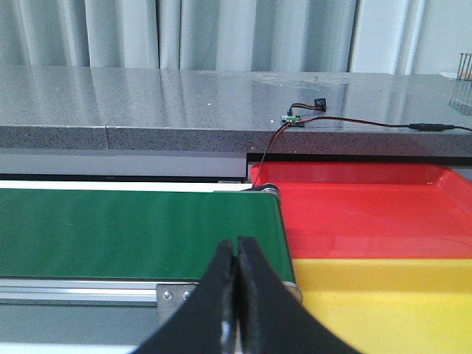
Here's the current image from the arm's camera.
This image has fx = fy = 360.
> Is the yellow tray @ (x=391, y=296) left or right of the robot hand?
right
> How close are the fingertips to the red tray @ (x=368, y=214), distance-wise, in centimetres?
about 44.4 centimetres
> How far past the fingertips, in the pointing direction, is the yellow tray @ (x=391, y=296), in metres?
about 0.200 metres
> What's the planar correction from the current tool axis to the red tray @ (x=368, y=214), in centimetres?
right: 18.5 centimetres, down: 17.2 centimetres
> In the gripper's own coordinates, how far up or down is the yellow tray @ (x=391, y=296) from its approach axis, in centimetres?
down: 17.6 centimetres
